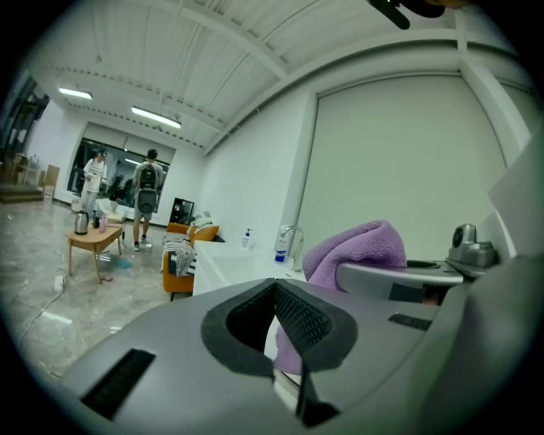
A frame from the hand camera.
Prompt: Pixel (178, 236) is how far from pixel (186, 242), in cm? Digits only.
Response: 36.6

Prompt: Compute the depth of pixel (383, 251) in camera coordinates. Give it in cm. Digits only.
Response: 8.5

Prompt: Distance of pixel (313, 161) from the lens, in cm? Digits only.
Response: 106.0

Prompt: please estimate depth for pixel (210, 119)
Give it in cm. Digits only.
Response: 217.9

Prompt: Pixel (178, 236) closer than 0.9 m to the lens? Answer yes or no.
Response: No.

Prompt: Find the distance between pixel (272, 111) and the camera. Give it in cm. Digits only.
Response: 146.1

